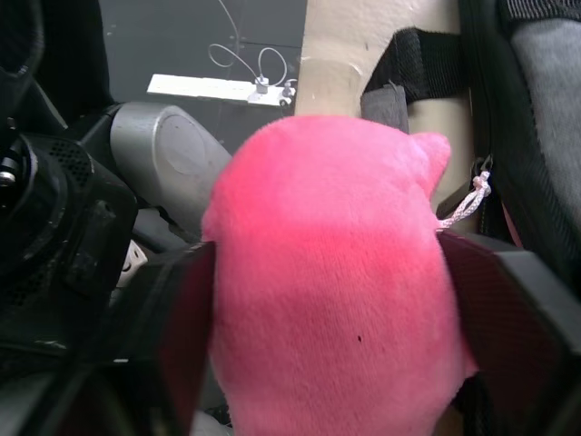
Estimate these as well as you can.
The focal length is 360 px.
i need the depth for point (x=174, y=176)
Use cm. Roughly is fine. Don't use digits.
thirty centimetres

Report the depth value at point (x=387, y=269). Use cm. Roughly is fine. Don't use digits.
eight centimetres

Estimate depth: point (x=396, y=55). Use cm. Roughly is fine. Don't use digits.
eighteen centimetres

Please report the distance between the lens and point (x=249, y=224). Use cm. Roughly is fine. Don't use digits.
nine centimetres

